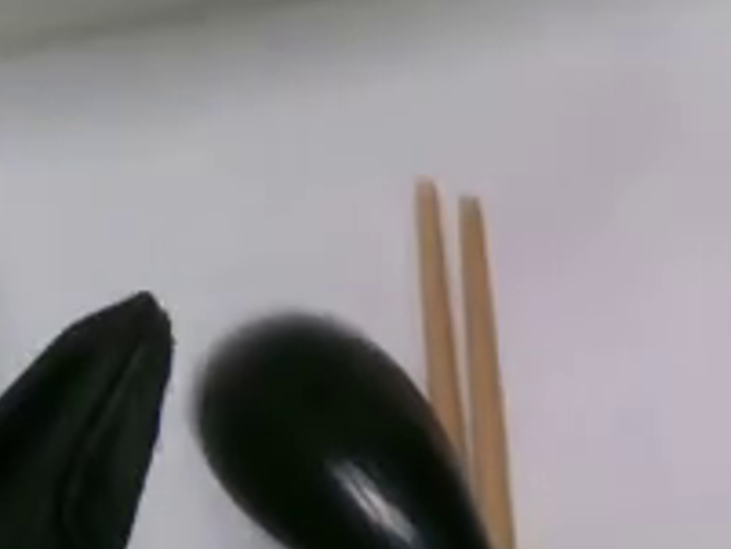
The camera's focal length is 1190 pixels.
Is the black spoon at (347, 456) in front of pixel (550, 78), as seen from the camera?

yep

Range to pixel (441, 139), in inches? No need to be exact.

9 in

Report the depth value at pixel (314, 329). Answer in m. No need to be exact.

0.21 m

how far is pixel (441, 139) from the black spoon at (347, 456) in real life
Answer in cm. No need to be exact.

7 cm

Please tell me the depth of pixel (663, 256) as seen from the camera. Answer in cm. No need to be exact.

23 cm

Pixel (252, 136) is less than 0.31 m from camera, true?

yep

